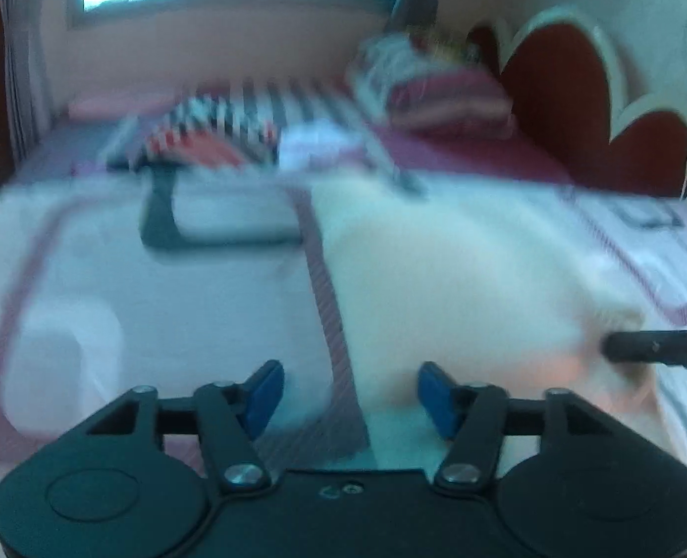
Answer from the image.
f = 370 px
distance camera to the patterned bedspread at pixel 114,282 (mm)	206
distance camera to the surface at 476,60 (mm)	1147
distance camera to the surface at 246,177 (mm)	317
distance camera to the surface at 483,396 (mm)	97
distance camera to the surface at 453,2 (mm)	1385
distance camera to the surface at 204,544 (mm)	43
